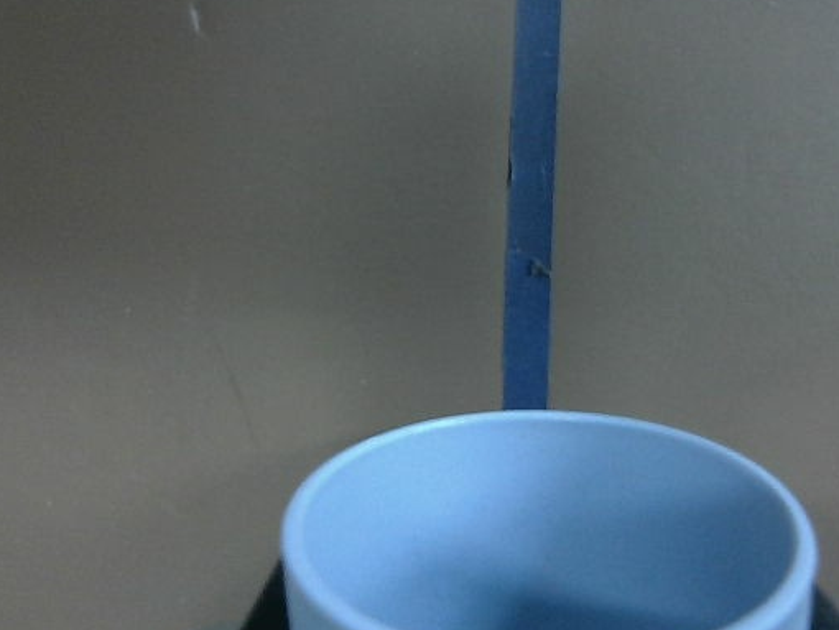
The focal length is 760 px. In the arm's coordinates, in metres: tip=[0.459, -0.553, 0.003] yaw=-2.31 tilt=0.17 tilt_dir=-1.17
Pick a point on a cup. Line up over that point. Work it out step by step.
Cup: pixel (542, 540)
Where the gripper would land: (524, 554)
Error right in the image ≈ 0.000 m
Error up in the image ≈ 0.008 m
Image right, in the arm's axes = (cos(yaw), sin(yaw)) = (cos(-2.31), sin(-2.31)) = (-0.674, -0.739)
Image up, in the arm's axes = (-sin(yaw), cos(yaw)) = (0.739, -0.674)
Move = error right × image right + error up × image up = 0.000 × (-0.674, -0.739) + 0.008 × (0.739, -0.674) = (0.006, -0.005) m
Target = tip + move = (0.459, -0.553) + (0.006, -0.005) = (0.465, -0.558) m
Distance to move = √(0.006² + (-0.005)²) = 0.008 m
Lined up before the move (within 0.02 m)? 0.008 < 0.02, so yes
